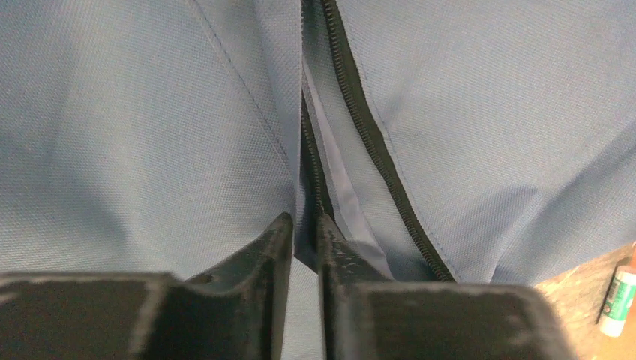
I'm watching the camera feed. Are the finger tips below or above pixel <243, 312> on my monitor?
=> above
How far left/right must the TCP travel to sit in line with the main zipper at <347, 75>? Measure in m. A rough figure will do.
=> 0.02 m right
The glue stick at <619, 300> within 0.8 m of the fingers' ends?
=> yes
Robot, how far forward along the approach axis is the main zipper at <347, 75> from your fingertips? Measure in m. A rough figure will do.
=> 0.04 m
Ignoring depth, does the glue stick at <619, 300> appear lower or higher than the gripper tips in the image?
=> lower
